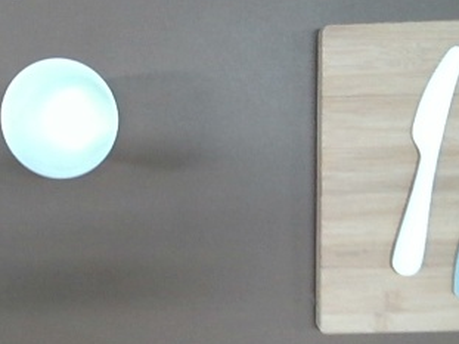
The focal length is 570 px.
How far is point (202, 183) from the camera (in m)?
0.45
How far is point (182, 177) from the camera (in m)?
0.45
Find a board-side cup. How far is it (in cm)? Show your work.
Position in the image: (59, 120)
Edge pixels: (59, 58), (59, 179)
Span in the image = 179 - 58 = 121 px
Physical span ≈ 7.8 cm
Distance from the camera = focal length · physical span / span in the image = 570 · 7.8 / 121 = 36.7 cm
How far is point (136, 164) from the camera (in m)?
0.45
